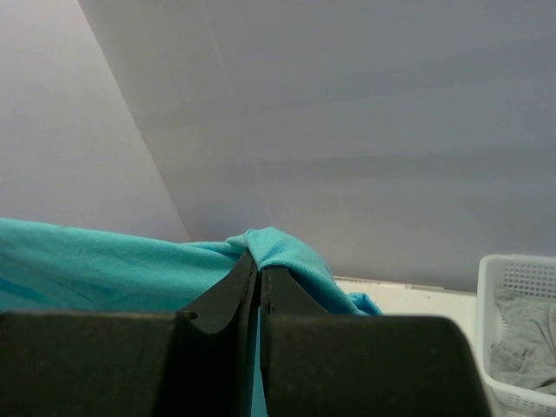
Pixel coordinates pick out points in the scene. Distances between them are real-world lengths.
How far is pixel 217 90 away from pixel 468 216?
678 millimetres

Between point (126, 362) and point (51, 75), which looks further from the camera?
point (51, 75)

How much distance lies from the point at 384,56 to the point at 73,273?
67.1 centimetres

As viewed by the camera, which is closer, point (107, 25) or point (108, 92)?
point (107, 25)

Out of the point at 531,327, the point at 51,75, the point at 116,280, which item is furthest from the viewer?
the point at 51,75

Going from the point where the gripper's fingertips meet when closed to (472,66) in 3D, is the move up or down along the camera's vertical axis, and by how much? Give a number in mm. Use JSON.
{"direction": "up", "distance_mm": 284}

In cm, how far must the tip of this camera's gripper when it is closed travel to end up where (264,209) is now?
88.2

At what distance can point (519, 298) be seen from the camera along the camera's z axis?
2.545 feet

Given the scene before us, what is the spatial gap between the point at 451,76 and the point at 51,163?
0.928 meters

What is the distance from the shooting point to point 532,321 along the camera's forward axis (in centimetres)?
71.9

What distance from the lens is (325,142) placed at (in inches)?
32.27

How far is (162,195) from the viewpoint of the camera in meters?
1.151

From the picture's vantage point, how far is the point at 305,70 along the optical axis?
0.744 meters

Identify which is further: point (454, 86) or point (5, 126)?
point (5, 126)

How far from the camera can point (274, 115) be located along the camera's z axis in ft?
2.754

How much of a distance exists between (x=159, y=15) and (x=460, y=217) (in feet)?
2.831

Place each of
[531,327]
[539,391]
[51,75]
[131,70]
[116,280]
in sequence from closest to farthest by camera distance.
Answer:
1. [116,280]
2. [539,391]
3. [531,327]
4. [51,75]
5. [131,70]

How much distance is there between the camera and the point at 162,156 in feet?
3.585

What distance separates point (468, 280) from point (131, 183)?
99.1 cm

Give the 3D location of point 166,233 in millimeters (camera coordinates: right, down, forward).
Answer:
(-385, 67, 1170)

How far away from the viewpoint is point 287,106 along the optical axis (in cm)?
81.0

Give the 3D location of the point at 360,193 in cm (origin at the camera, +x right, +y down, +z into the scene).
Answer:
(20.6, -5.2, 85.7)

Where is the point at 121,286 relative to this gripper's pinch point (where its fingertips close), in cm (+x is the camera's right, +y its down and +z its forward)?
(-7.3, 2.0, 2.2)

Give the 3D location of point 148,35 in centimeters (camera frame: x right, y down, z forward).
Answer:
(-33.0, -45.6, 86.0)

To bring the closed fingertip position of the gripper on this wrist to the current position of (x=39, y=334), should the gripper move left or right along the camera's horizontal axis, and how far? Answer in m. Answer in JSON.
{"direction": "left", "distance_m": 0.016}

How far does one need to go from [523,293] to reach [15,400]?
0.968 metres

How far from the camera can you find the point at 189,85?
2.932 ft
